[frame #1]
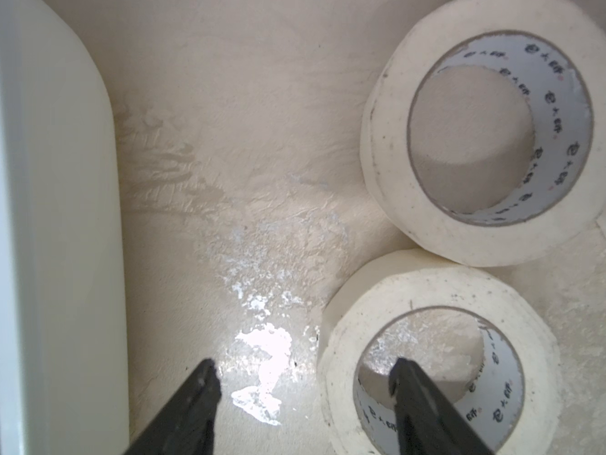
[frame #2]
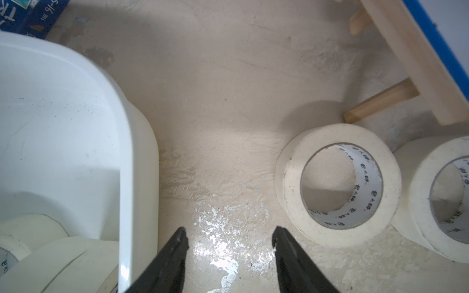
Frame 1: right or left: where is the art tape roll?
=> Right.
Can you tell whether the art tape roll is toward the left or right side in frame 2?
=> Right.
